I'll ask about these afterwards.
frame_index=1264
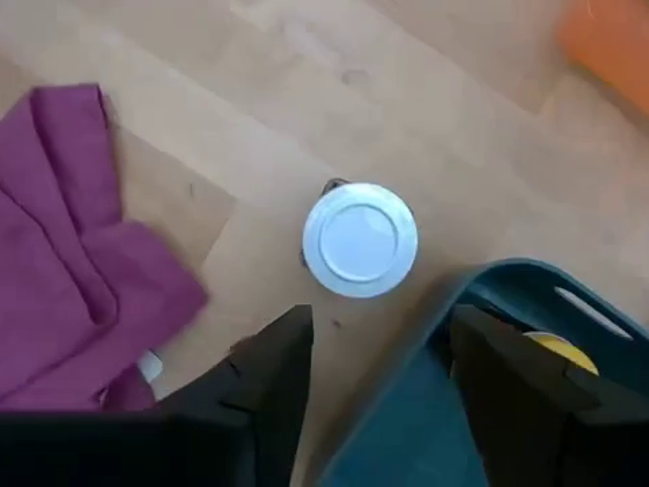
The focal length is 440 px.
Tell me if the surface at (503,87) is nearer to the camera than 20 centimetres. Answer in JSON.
{"estimate": false}
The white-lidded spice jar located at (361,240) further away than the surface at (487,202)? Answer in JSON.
{"estimate": false}
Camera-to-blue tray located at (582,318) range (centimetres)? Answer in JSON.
{"estimate_cm": 25.1}
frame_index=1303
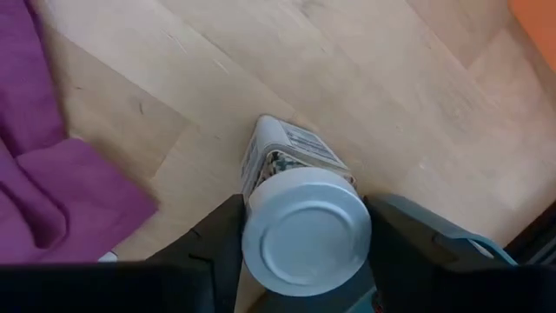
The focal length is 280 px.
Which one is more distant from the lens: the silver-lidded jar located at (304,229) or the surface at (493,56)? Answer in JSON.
{"estimate": "surface at (493,56)"}
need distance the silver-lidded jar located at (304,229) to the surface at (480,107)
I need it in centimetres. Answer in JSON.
{"estimate_cm": 19.4}
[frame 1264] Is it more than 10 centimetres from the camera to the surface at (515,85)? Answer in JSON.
{"estimate": true}
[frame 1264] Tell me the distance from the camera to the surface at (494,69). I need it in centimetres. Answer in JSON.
{"estimate_cm": 26.5}
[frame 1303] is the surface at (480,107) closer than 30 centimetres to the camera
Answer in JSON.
{"estimate": true}
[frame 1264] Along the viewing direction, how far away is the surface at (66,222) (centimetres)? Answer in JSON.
{"estimate_cm": 24.7}
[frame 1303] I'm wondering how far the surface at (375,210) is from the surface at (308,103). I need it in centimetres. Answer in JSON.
{"estimate_cm": 11.2}
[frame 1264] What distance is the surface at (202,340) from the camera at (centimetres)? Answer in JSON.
{"estimate_cm": 28.1}
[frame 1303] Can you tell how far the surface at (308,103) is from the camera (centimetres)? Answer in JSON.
{"estimate_cm": 18.7}
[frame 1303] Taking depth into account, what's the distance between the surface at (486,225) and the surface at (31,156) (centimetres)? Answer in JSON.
{"estimate_cm": 33.2}
